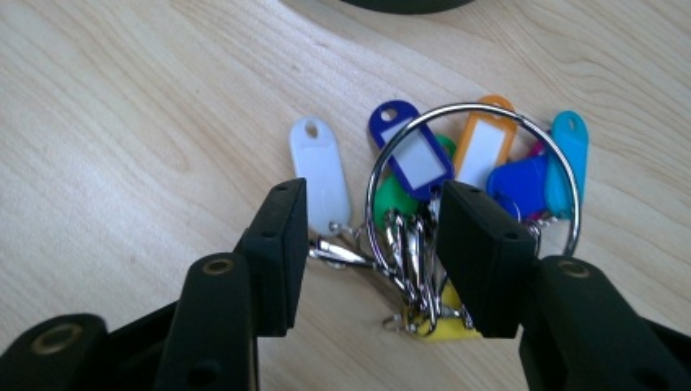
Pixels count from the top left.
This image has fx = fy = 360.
<question>If you measured straight from the light wooden desk at 123,98 to the spot at 330,274 with a ruler, what would you get? Measure in centimeters. A rough figure will do.</question>
<answer>11 centimetres</answer>
<question>Depth reading at the light wooden desk at 123,98? Measure in centimeters. A rough figure will do.</question>
<answer>14 centimetres</answer>
<question>how far away is the spot at 639,178 from the camera in this shot
Measure in centimeters. A rough figure will do.</question>
<answer>16 centimetres</answer>
<question>How far back from the lens is the spot at 199,163? Measure in centimeters. A rough figure will do.</question>
<answer>14 centimetres</answer>
<question>I want to know how far the spot at 170,147 is from the camera. Measure in centimeters. A rough figure will do.</question>
<answer>14 centimetres</answer>
<question>Has the spot at 330,274 got more than 30 centimetres of space between it and the camera? Reply YES or NO.</question>
<answer>NO</answer>
<question>Given the spot at 370,235 and the spot at 665,256, return the one closer to the camera.</question>
<answer>The spot at 370,235</answer>
<question>Please report the distance between the lens and the spot at 315,137. Measure in centimeters. A rough figure will do.</question>
<answer>14 centimetres</answer>
